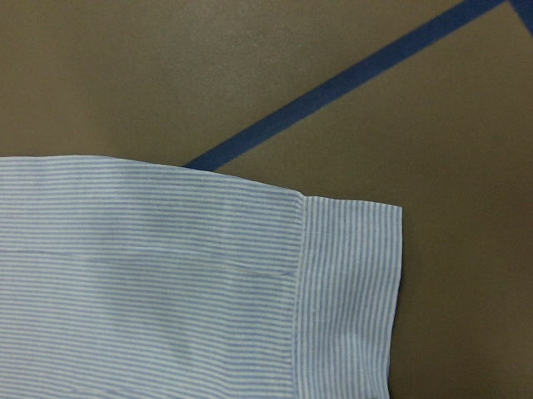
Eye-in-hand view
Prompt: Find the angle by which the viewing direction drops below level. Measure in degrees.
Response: about 80°

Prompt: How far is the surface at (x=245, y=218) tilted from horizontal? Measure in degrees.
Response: about 3°

